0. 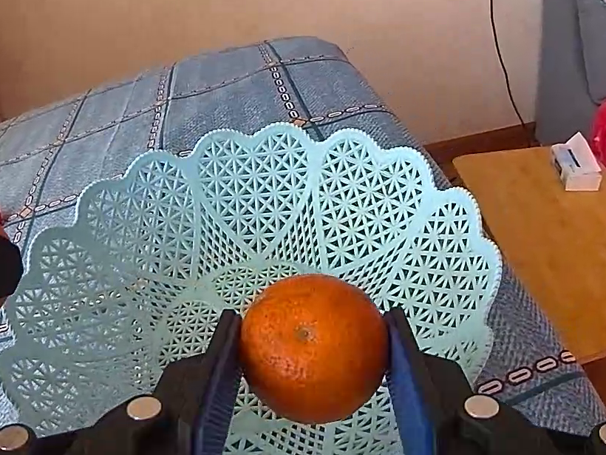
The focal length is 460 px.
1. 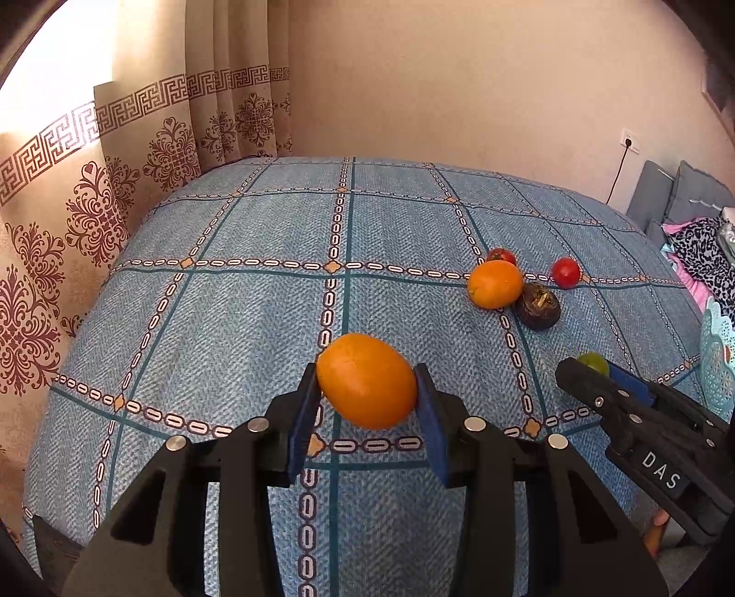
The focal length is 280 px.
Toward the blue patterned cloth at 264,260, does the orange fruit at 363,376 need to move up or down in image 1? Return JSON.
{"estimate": "up"}
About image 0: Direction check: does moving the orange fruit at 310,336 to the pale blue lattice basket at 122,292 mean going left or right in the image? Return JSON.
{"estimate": "left"}
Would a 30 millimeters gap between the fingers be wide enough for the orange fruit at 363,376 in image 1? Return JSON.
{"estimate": false}
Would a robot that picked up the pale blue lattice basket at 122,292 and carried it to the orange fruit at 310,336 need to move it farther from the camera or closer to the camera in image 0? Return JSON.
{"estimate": "closer"}
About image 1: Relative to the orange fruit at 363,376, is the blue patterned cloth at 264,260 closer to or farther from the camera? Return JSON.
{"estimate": "farther"}
